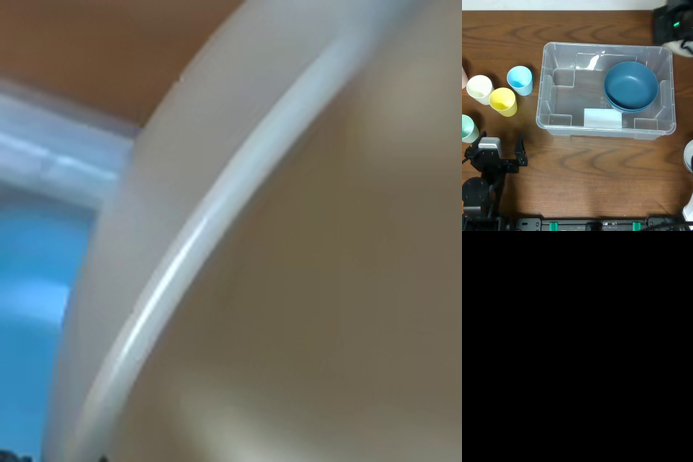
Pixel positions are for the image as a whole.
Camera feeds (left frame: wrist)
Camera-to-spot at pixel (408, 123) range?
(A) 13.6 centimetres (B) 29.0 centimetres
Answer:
(A)
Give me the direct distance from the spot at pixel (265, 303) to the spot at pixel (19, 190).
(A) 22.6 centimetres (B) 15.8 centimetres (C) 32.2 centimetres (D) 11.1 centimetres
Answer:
(C)
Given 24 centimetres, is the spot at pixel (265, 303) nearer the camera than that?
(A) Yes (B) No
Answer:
(A)
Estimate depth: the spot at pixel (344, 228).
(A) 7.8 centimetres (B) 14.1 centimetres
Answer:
(B)
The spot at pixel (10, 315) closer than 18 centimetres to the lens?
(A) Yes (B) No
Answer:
(B)
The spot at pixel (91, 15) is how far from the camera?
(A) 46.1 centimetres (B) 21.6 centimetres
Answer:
(A)
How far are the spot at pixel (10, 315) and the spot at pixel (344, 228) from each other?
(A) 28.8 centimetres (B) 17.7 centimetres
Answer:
(A)
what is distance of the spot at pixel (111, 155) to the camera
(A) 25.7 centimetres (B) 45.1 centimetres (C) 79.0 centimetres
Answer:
(B)
